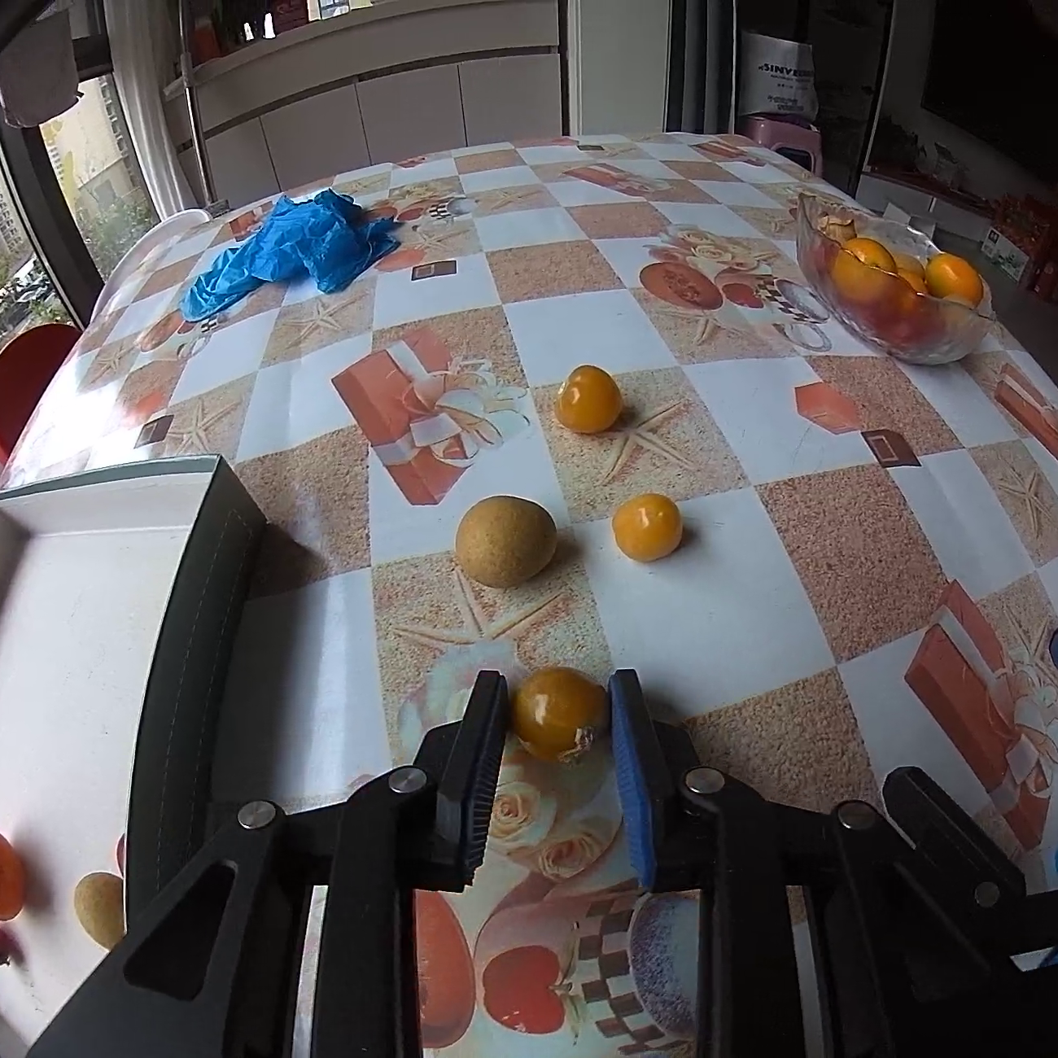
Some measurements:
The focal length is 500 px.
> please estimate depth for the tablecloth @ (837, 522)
About 15.4cm.
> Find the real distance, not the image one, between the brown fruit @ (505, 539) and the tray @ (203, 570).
About 9.0cm.
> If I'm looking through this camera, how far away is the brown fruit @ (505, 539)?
About 12.9cm.
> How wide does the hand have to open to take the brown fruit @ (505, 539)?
About 2.7cm.
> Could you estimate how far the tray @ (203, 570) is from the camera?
About 11.9cm.
